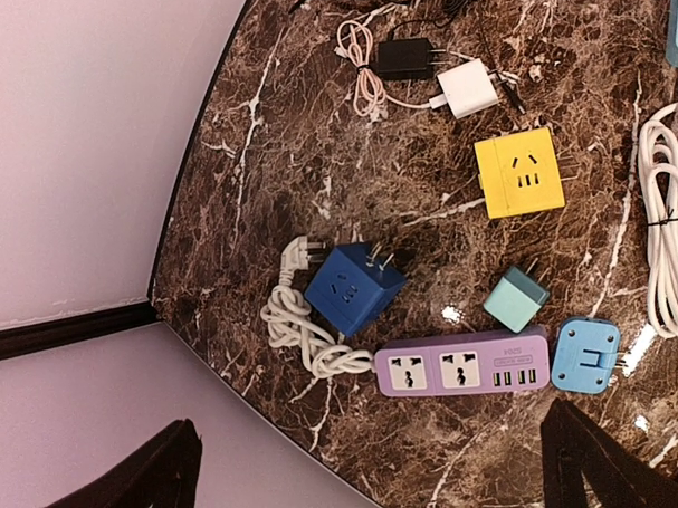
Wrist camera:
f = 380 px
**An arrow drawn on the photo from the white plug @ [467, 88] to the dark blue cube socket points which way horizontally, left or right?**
left

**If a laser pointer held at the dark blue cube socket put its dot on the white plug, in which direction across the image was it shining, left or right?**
right

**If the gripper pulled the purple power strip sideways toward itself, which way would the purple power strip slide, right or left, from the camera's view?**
left

